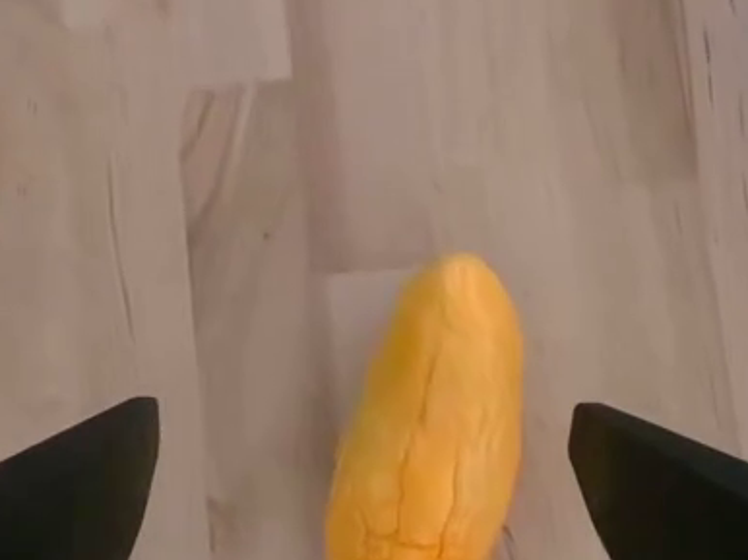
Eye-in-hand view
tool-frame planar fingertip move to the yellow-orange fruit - 19 millimetres to the right and 38 millimetres down
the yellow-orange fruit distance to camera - 172 millimetres
